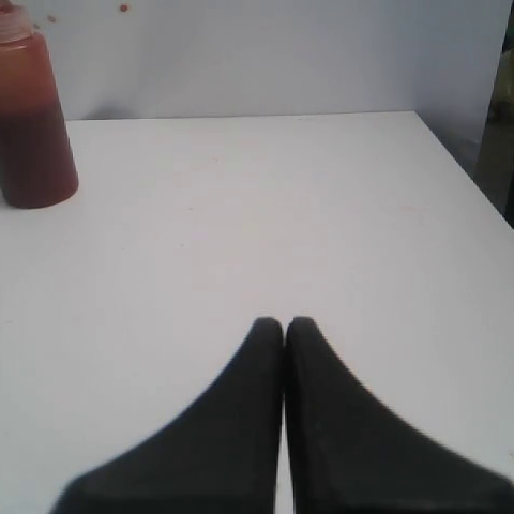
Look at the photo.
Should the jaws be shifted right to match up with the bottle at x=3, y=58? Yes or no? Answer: No
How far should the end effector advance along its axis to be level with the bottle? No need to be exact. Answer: Around 14 inches to go.
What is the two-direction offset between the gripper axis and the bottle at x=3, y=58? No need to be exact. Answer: Move 9 inches to the left and 2 inches up.
